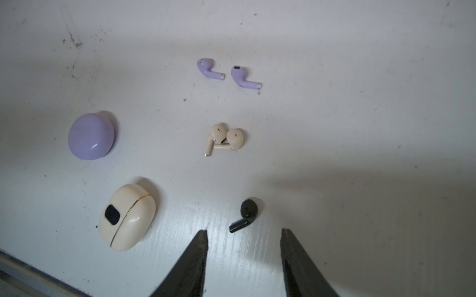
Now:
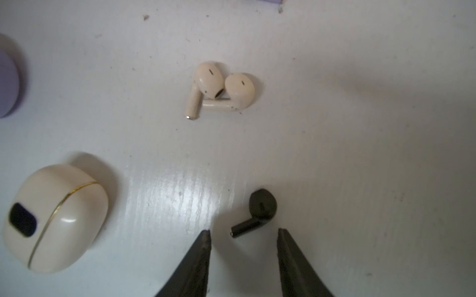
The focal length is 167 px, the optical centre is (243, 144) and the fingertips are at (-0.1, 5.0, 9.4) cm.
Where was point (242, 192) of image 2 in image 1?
[237, 202]
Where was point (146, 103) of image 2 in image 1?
[182, 147]
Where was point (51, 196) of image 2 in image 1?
[128, 201]
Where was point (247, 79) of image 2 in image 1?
[239, 132]
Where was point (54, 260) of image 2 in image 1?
[124, 242]
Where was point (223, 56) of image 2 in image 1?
[227, 118]
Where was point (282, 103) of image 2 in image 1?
[261, 145]
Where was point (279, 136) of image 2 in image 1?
[260, 165]
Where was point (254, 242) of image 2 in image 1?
[245, 236]
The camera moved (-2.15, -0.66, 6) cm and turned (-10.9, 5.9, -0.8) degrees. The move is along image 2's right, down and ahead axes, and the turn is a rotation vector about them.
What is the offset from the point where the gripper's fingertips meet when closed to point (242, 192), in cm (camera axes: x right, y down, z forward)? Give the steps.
Same point in image 1: (237, 202)
Lens distortion: small
With the camera's turn undone = (237, 202) rotated by (10.9, -5.9, 0.8) degrees = (220, 168)
Disparity in y = 168 - 192 = -24 px
Pixels from centre = 168 - 144 = 24 px
Depth = (focal length * move down - pixels from centre * move ahead) / disparity = (167 * (-0.66) - 24 * 6) / (-24) = (-110.22 - 144) / (-24) = -254.22 / (-24) = 10.6 cm
Right of the camera ~ -0.1 cm
Down from the camera ~ 2.9 cm
Offset = (right, down, depth) - fingertips = (-0.1, 2.9, 10.6) - (-0.1, 5.0, 9.4) = (0.0, -2.1, 1.2) cm
Between the fingers? no
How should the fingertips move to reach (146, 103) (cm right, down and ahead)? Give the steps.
Same point in image 1: (182, 147)
Lens distortion: small, but non-square pixels can throw off triangulation
Depth by eye ~ 10.0 cm
Right of the camera ~ -5.8 cm
Down from the camera ~ -2.3 cm
Offset = (right, down, depth) - fingertips = (-5.8, -2.3, 10.0) - (-0.1, 5.0, 9.4) = (-5.7, -7.3, 0.6) cm
Between the fingers? no
